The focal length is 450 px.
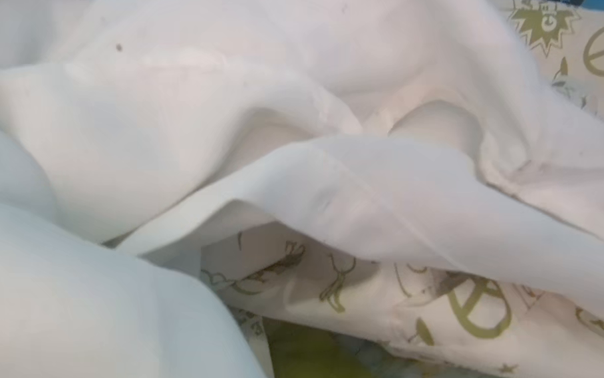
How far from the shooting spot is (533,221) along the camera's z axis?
5.36 inches

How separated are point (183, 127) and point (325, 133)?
43mm

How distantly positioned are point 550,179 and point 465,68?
0.042 m

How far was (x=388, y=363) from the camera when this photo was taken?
0.700 feet

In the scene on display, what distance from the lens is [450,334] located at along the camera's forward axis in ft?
0.490

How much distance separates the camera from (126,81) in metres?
0.128

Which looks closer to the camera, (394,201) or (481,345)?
(394,201)

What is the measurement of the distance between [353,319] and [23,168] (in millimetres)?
110

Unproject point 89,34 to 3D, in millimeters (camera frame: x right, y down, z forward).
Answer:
(-67, -45, 142)

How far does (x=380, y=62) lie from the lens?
0.152m

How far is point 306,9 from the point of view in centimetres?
14.9

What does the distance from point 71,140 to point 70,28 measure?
0.051 m

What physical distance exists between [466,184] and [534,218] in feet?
0.076

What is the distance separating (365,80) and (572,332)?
11.4 centimetres

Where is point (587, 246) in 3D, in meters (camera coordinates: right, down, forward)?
(0.087, 0.017, 0.141)

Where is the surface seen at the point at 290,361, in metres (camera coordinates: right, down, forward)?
(-0.005, 0.078, 0.205)

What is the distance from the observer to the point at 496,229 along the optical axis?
13.4 cm

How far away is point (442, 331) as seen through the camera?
0.489 ft

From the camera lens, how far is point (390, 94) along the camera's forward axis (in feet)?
0.516
